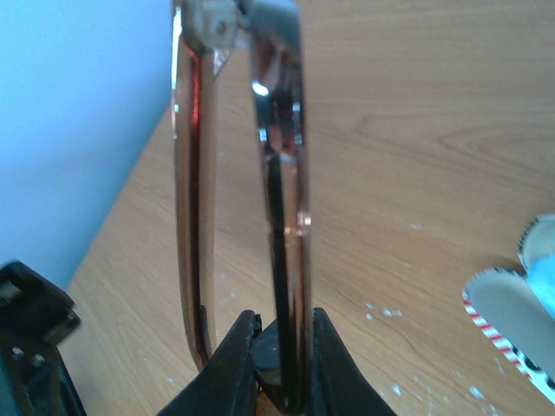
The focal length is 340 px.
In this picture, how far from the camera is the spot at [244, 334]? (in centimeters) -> 7.5 centimeters
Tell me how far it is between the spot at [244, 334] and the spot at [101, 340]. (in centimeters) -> 53.5 centimeters
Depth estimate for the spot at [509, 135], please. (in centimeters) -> 28.4 centimeters
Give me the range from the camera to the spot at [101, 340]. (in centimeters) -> 50.9 centimeters
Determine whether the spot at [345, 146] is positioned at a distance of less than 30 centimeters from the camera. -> no
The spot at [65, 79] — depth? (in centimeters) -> 58.9 centimeters
